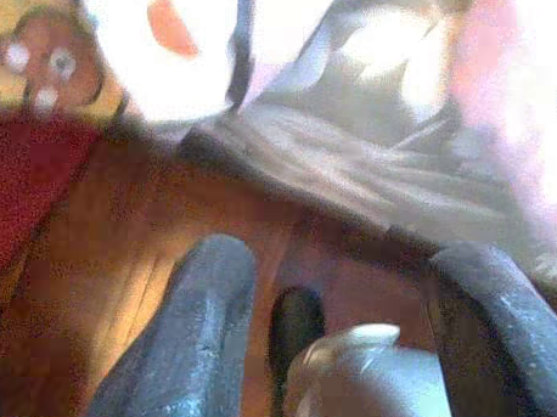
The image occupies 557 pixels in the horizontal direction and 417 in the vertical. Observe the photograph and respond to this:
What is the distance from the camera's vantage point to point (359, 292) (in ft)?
2.061

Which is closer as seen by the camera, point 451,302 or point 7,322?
point 451,302

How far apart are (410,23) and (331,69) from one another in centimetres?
4.1

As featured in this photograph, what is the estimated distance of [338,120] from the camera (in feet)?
0.830

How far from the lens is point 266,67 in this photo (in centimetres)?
19.9

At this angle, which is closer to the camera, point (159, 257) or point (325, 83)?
point (325, 83)

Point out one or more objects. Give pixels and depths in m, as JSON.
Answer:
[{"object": "wooden floor", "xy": [97, 302], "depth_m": 0.619}]

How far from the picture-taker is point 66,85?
8.95 inches

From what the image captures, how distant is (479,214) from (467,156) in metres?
0.058

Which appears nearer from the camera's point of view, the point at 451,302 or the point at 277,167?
the point at 451,302

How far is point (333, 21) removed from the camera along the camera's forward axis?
212mm

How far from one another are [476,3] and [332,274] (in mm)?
473

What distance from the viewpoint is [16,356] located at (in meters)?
0.607

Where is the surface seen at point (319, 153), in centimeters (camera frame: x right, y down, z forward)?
(2.4, -3.2, 28.6)

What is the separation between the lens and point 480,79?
7.90 inches

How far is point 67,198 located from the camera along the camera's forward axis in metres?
0.620

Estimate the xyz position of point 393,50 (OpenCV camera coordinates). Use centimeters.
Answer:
(5.2, -7.1, 21.9)

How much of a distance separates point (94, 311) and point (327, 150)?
1.503ft
